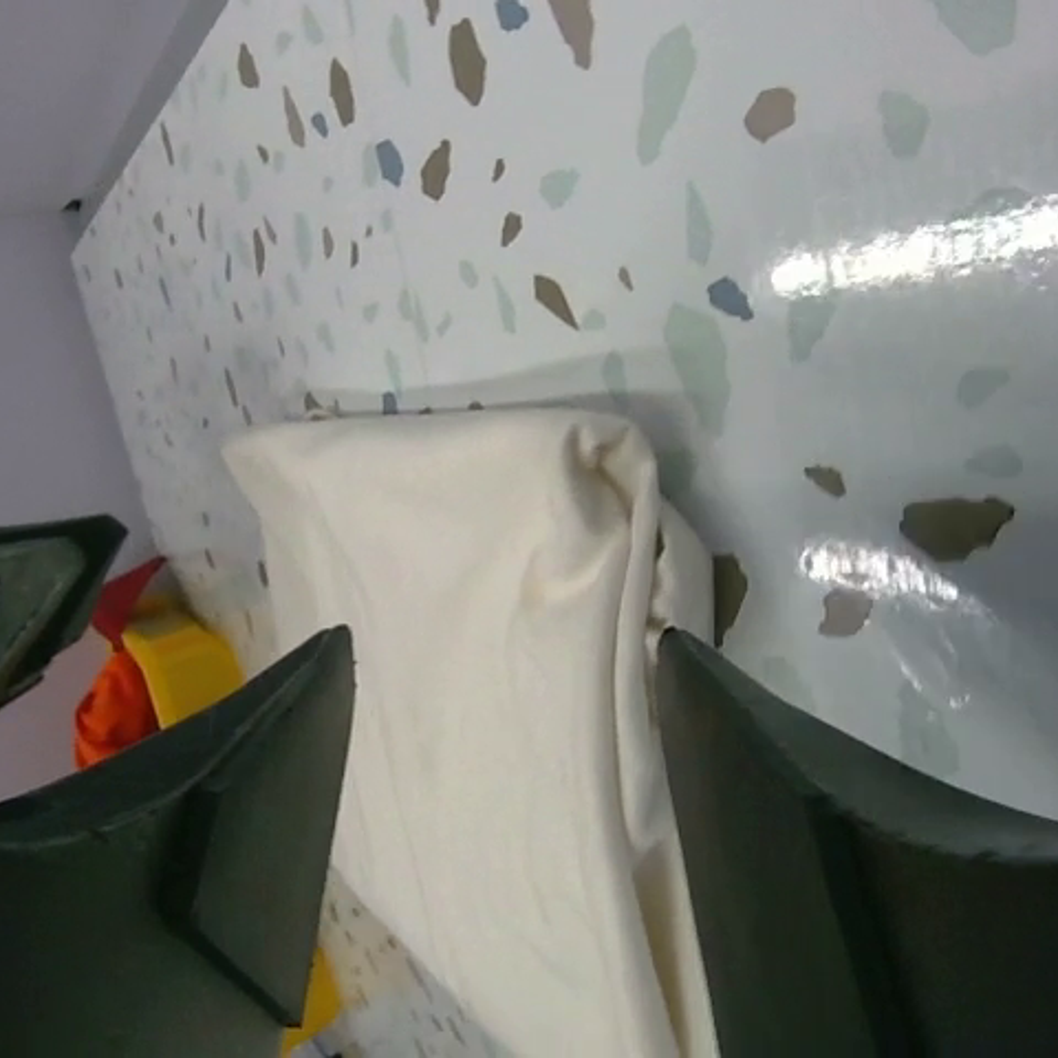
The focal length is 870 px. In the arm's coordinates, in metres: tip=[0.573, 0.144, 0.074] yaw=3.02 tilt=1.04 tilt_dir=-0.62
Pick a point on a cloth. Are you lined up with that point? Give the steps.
Cloth: at (505, 560)
Going straight down, the gripper lands at: (741, 560)
Offset right in the picture: about -0.065 m
Offset up in the picture: about -0.023 m
Picture right, in the arm's axes = (cos(yaw), sin(yaw)) = (cos(3.02), sin(3.02)) = (-0.993, 0.121)
Picture up, in the arm's axes = (-sin(yaw), cos(yaw)) = (-0.121, -0.993)
Move = offset right * picture right + offset up * picture up = -0.065 * (-0.993, 0.121) + (-0.023) * (-0.121, -0.993) = (0.067, 0.015) m
Target = tip + move = (0.573, 0.144) + (0.067, 0.015) = (0.640, 0.159) m
Distance to move = sqrt(0.067^2 + 0.015^2) = 0.069 m
Lined up (within 0.02 m)? 0.069 >= 0.02, so no
